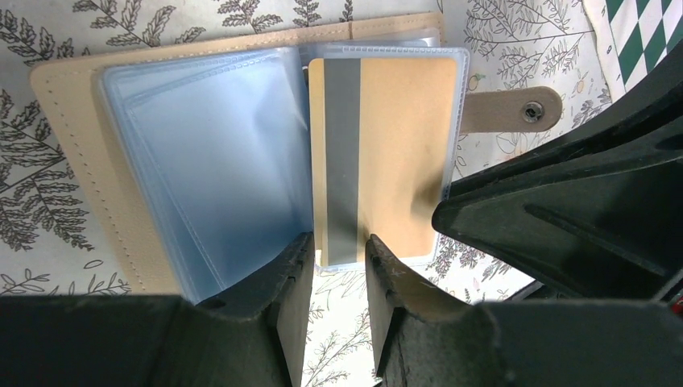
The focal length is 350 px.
[request] What depth would a depth sensor at the camera report for the tan card holder at pixel 73,161?
A: 10.1 centimetres
B: 6.1 centimetres
[reply] A
[request] Using depth, how far is the spot at 349,267 from the tan card holder at pixel 73,161?
A: 6.0 centimetres
B: 10.7 centimetres
[reply] B
[request] Depth of the spot at 369,178 from the viewer?
A: 13.7 centimetres
B: 4.4 centimetres
C: 2.5 centimetres
D: 7.8 centimetres
[reply] A
[request] I want to know how far the spot at 349,267 is from the camera.
A: 15.5 centimetres
B: 31.3 centimetres
C: 126.9 centimetres
D: 63.0 centimetres
[reply] A
[request] Length of the straight line joining the spot at 369,178 and the spot at 478,90?
A: 10.3 centimetres
B: 4.9 centimetres
[reply] A
[request] Distance of the spot at 388,192 from the lens?
A: 9.9 centimetres
B: 20.3 centimetres
C: 14.1 centimetres
[reply] C
[request] Which sits closer to the camera, the spot at 221,233 or the spot at 295,276, in this frame?
A: the spot at 221,233
B: the spot at 295,276
[reply] B
